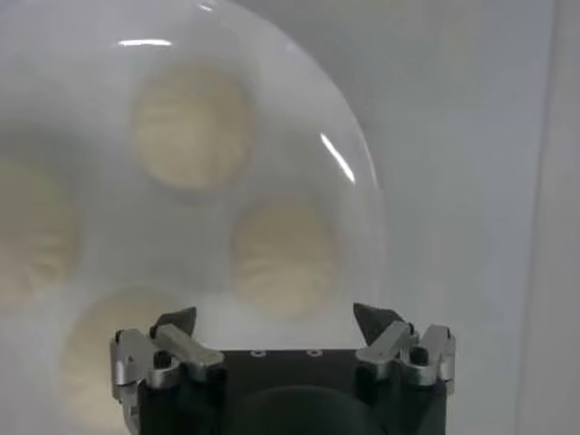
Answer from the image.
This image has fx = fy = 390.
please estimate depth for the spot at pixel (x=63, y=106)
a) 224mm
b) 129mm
a) 224mm

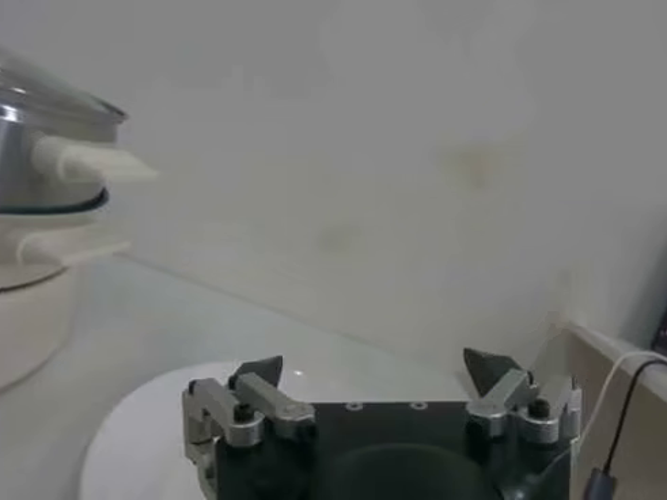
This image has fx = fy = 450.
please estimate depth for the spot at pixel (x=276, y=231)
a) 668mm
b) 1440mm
a) 668mm

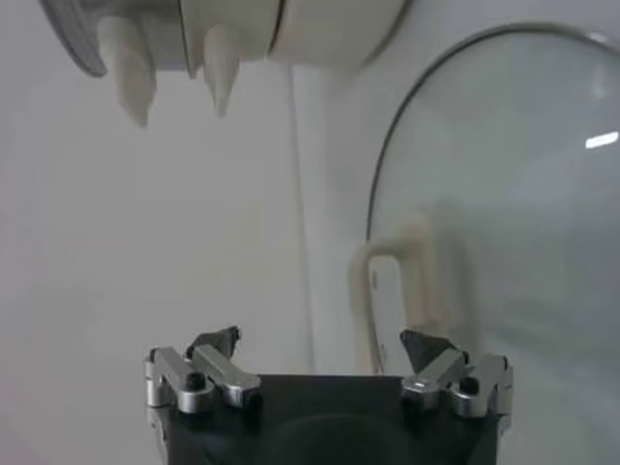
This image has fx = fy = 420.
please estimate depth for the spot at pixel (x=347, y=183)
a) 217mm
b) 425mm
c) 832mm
b) 425mm

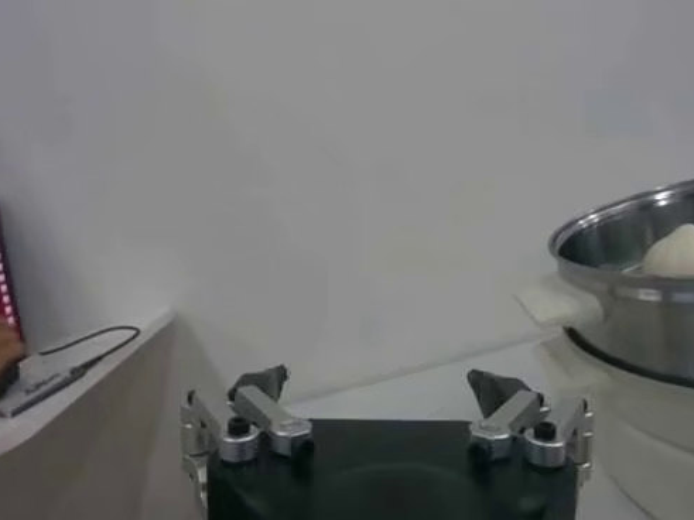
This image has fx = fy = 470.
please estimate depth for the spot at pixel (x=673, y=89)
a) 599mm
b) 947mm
a) 599mm

